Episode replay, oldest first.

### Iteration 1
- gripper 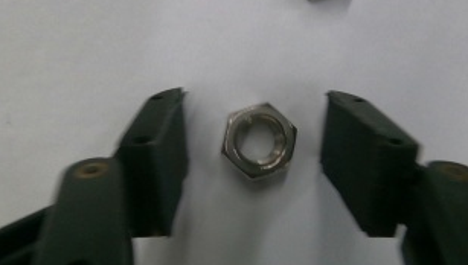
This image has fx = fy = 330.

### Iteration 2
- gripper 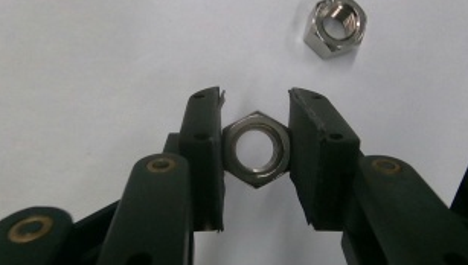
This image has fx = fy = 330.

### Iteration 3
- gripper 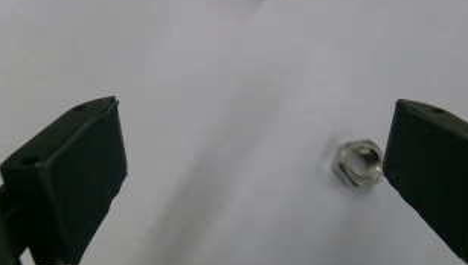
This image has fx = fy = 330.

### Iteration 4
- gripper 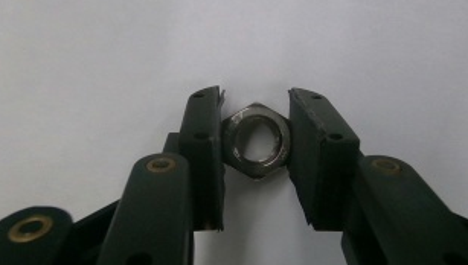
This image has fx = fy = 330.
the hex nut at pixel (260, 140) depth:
104mm
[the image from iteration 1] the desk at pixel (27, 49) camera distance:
104mm
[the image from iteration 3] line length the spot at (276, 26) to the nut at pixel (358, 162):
81mm
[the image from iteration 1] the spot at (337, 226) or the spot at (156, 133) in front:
the spot at (156, 133)
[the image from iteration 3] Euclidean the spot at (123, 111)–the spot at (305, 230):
106mm
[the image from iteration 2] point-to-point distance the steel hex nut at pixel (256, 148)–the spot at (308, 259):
51mm
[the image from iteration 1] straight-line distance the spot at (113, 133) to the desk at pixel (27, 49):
37mm
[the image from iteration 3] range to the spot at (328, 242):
156mm
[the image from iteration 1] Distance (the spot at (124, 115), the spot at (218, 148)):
32mm
